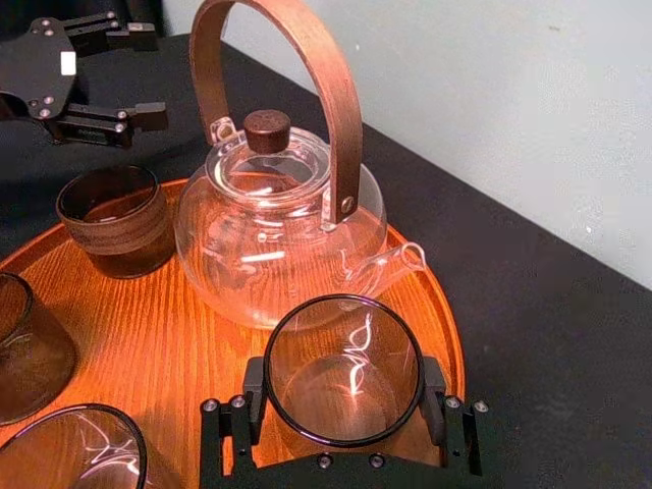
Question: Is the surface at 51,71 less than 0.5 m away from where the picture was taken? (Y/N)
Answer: Y

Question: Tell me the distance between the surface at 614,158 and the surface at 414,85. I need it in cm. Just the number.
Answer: 18.9

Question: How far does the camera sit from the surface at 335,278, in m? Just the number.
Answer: 0.235

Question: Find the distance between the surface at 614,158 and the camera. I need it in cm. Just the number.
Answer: 27.5

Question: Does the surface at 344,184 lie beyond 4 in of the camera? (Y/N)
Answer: Y

